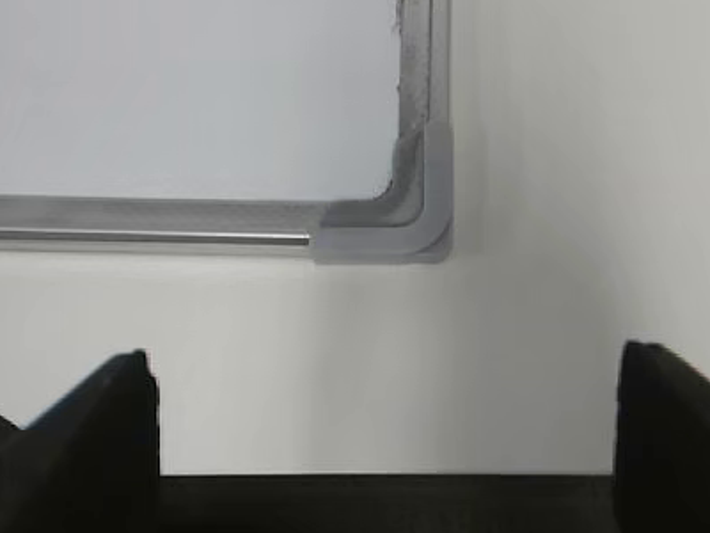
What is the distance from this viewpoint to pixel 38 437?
3.74 inches

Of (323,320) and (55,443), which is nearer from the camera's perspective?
(55,443)

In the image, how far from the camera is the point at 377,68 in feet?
1.018

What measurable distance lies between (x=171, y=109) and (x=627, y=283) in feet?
0.563

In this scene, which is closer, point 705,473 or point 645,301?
point 705,473

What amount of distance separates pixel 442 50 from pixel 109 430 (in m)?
0.235

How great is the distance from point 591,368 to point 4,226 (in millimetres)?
206

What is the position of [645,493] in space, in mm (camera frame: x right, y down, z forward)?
(36, 28, 109)

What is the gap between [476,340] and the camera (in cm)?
29.4

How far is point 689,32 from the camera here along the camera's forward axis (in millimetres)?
308

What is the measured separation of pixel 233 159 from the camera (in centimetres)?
30.8

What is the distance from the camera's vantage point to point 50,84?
31.9 centimetres

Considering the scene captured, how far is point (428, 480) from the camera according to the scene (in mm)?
293

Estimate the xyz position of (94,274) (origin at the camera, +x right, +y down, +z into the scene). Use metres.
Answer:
(-0.090, 0.003, 0.308)

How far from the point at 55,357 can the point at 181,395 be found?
4.5cm

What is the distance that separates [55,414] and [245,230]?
0.198 metres

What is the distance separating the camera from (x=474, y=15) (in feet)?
1.032

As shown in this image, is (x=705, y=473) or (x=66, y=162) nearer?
(x=705, y=473)

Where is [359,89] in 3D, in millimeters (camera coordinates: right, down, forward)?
(2, -63, 309)

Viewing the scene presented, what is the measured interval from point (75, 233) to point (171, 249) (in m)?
0.033

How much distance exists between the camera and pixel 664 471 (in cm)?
10.3
